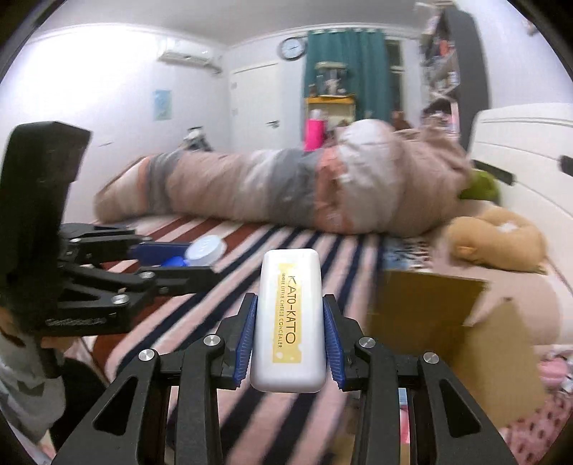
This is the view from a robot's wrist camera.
- estimated 3D distance, pixel x=325, y=121 to pixel x=209, y=88: 1.86 meters
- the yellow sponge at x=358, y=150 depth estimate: yellow sponge not visible
- pixel x=405, y=302 ↔ pixel x=297, y=203 distance: 0.49 meters
- pixel of the box: x=448, y=322
